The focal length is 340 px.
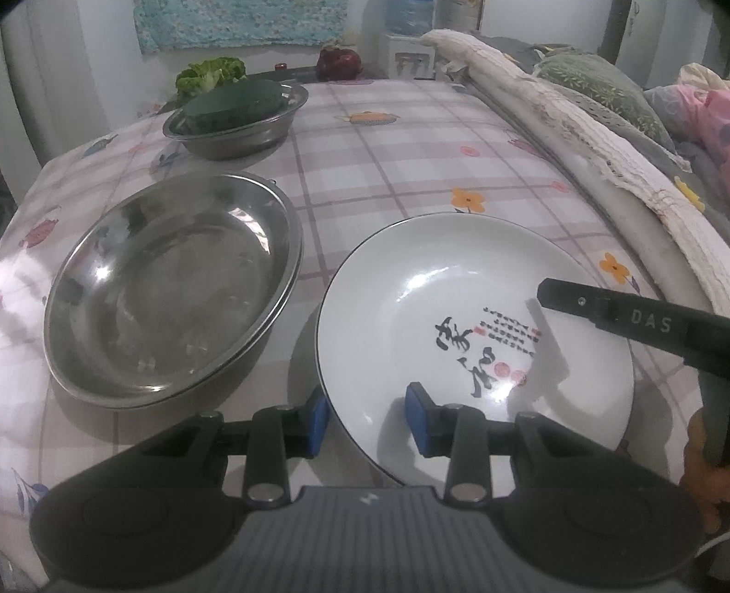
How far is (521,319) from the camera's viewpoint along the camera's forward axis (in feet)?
0.65

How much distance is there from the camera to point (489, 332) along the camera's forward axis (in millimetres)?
192

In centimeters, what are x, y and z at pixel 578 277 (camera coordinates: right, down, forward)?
(13.9, -1.4, 19.4)

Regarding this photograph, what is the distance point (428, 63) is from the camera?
62.74 inches

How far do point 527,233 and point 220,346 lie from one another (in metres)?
0.21

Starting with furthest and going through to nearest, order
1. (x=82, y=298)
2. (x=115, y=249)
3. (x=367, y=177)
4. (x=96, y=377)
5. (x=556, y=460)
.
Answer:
1. (x=367, y=177)
2. (x=115, y=249)
3. (x=82, y=298)
4. (x=96, y=377)
5. (x=556, y=460)

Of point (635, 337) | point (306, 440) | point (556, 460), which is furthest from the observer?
point (635, 337)

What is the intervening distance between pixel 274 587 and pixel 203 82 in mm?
769

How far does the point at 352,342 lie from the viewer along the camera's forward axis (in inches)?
6.57

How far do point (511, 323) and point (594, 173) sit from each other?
269 millimetres

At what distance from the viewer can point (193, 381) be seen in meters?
0.14

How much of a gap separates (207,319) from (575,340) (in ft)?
0.75

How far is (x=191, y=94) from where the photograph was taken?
1.811 ft

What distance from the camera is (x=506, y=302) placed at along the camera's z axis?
0.20 m

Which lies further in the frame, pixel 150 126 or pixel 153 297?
pixel 150 126

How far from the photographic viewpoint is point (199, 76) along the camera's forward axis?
0.54 meters

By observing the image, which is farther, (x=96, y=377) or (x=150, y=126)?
(x=150, y=126)

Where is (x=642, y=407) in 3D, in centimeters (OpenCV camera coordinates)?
(18.7, 7.2, 16.6)

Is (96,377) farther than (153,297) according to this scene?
No

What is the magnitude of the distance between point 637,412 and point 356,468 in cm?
18.6

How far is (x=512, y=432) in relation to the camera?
0.09 m

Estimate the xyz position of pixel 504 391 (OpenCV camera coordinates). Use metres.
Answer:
(0.076, 0.051, 0.170)

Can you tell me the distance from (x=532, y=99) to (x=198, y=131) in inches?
17.49
